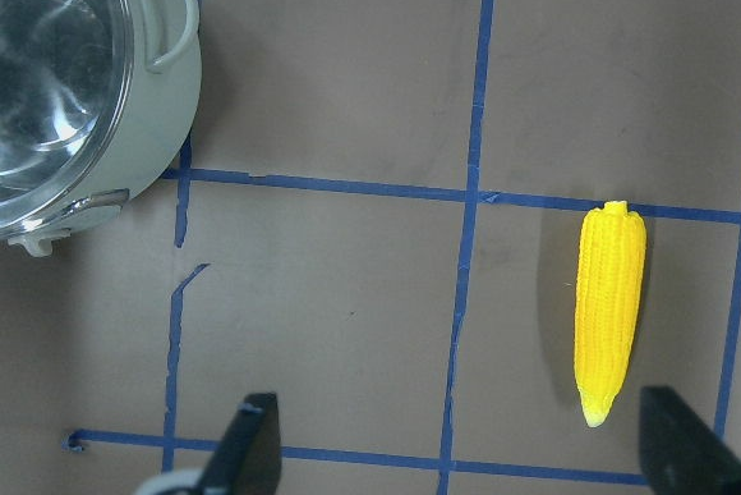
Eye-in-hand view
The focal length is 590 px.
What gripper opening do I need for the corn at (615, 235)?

Something like 46 millimeters.

